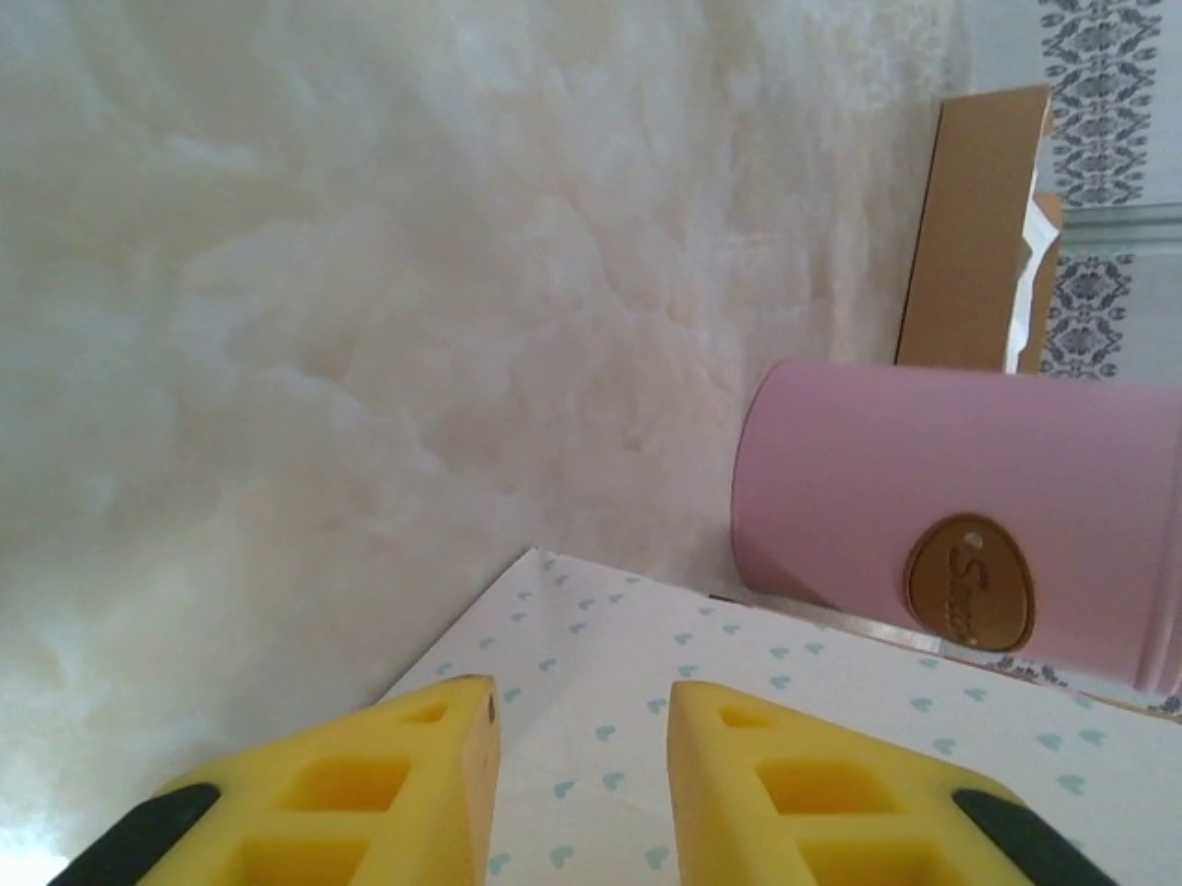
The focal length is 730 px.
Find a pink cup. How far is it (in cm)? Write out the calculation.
Pixel: (859, 456)
Edges: (953, 639), (974, 374)
Apparent size = √((974 - 953)² + (639 - 374)²) = 266 px
Actual size ≈ 9.5 cm
Depth = focal length · actual size / apparent size = 730 · 9.5 / 266 = 26.1 cm
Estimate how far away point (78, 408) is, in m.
0.105
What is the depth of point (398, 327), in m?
0.149
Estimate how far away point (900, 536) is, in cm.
24.7
